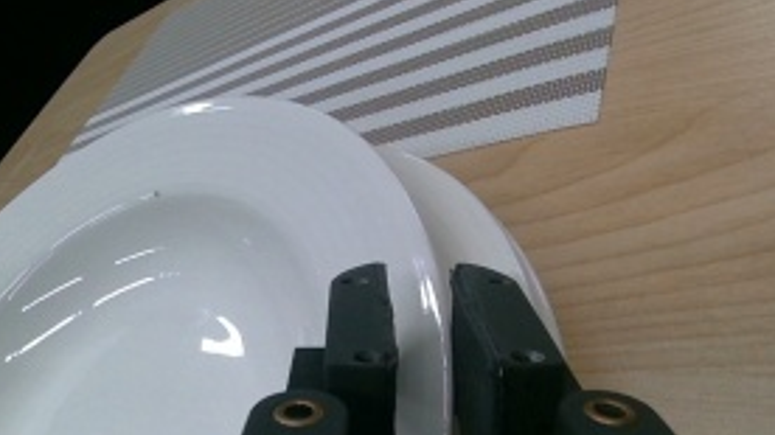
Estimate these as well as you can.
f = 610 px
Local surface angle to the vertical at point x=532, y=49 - 90 deg
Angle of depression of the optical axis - 37 deg
